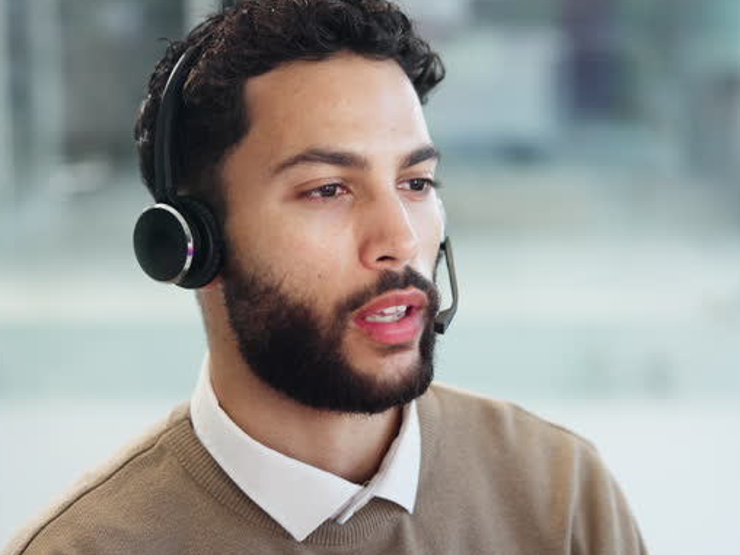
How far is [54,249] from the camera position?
3174mm

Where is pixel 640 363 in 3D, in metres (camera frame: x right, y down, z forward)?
(0.73, 0.23, 3.48)

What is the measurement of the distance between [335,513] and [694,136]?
264 cm

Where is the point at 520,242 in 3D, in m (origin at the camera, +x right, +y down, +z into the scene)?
(0.40, -0.09, 3.43)

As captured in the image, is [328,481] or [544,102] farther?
[544,102]

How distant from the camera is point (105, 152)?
3193 mm

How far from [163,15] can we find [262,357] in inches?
89.1

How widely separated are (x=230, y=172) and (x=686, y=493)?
96.5 inches

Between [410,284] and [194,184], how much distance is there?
22 centimetres

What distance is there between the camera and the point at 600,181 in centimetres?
346

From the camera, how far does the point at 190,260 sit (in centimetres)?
107

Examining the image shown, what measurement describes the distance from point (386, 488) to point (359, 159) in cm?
28

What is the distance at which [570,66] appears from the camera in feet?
11.2

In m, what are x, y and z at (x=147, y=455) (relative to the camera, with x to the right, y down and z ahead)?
(-0.20, 0.16, 1.12)

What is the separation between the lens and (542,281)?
11.4 feet

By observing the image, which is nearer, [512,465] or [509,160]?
[512,465]

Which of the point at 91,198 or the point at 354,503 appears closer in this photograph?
the point at 354,503

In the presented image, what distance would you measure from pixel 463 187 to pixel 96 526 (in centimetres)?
242

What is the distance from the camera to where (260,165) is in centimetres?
108

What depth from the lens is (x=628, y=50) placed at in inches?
135

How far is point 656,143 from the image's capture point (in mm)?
3465
